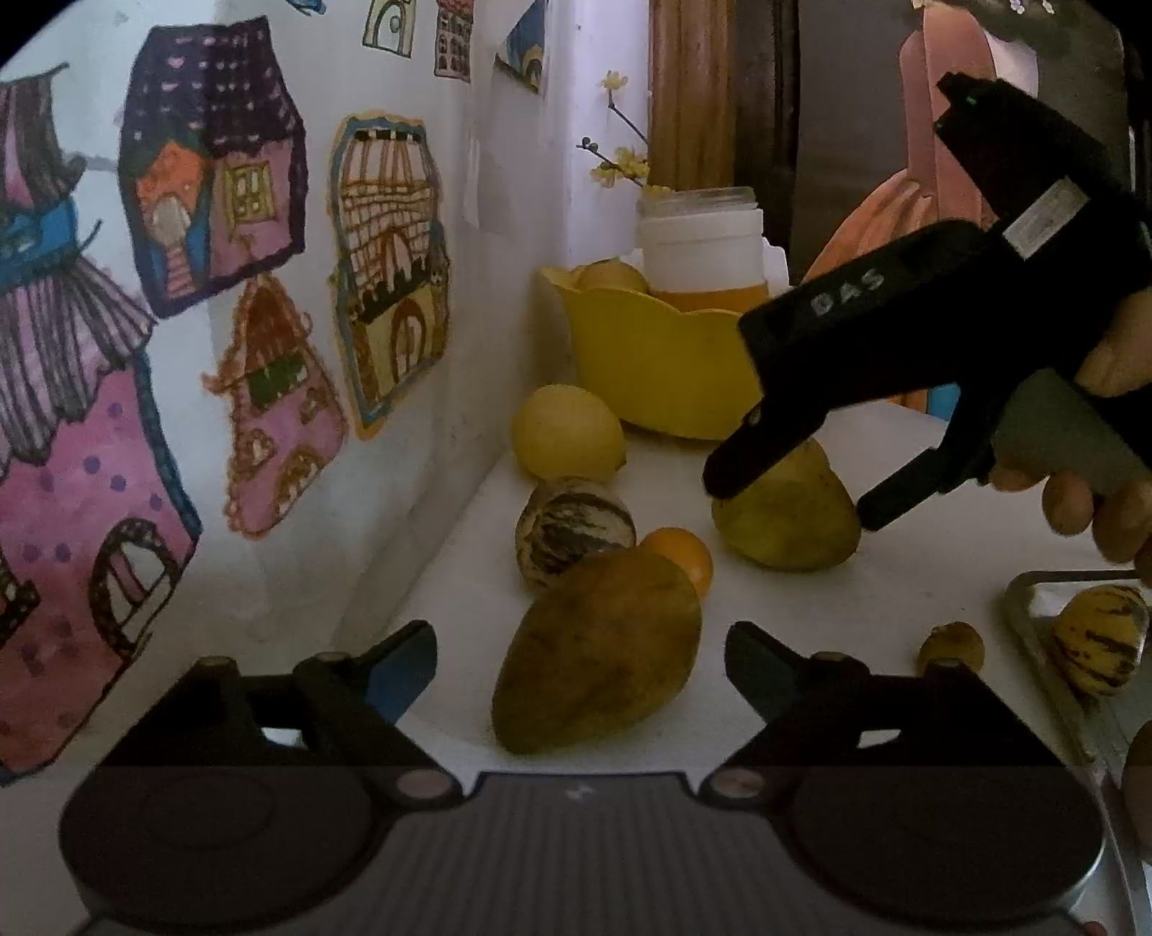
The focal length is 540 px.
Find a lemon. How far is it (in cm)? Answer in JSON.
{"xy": [566, 431], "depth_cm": 27.2}
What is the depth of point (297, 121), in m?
0.097
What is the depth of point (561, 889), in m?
0.042
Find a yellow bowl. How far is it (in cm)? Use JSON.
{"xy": [648, 359], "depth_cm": 30.0}
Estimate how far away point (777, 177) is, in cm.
55.1
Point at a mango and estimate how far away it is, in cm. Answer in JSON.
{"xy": [601, 651], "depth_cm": 14.0}
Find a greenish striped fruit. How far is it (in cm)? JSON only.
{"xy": [567, 525], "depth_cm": 19.3}
